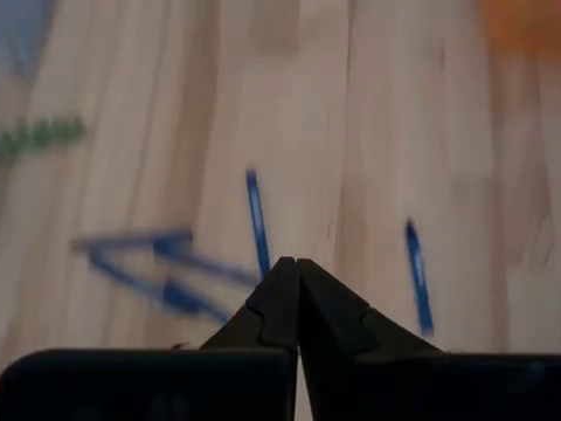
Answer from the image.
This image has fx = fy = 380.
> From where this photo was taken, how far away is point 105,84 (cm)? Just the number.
30.6
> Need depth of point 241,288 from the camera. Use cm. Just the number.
28.2
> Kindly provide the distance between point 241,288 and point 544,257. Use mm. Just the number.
258
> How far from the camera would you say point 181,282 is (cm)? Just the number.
27.6
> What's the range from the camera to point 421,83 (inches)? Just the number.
13.8
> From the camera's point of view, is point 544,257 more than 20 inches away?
no
